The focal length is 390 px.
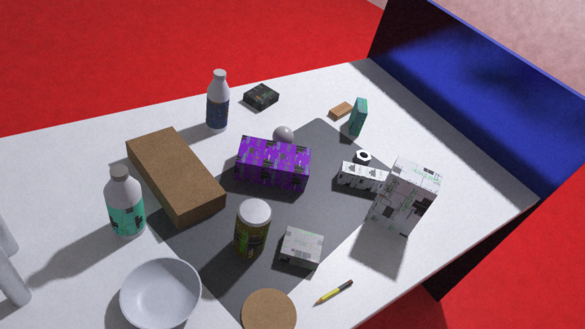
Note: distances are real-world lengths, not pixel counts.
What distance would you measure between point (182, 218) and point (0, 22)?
90.85 inches

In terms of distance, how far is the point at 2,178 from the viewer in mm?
806

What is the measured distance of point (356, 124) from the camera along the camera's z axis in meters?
1.092

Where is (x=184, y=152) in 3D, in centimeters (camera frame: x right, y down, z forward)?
(-24.6, -2.7, 88.3)

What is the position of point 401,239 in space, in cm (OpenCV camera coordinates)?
(25.1, 17.3, 89.6)

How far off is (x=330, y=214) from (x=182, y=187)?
0.339 metres

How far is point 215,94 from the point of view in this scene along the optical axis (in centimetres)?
93.4

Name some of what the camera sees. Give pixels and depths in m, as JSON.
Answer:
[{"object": "bowl", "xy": [160, 293], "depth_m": 0.701}, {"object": "box", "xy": [405, 196], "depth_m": 0.829}, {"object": "nut", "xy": [362, 157], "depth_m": 1.065}, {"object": "bottle", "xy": [217, 103], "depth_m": 0.950}]

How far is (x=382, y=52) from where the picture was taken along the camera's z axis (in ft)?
4.602

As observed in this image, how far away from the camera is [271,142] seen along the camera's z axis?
944mm

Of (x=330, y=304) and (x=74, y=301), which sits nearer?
(x=74, y=301)

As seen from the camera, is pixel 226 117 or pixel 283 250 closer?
pixel 283 250

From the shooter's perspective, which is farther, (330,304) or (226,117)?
(226,117)

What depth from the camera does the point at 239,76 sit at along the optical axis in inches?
92.84

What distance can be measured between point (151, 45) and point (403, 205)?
209.4 cm

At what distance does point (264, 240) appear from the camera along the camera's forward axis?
2.498 feet

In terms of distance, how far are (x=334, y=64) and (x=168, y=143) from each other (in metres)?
1.979

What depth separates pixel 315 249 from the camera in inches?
31.34
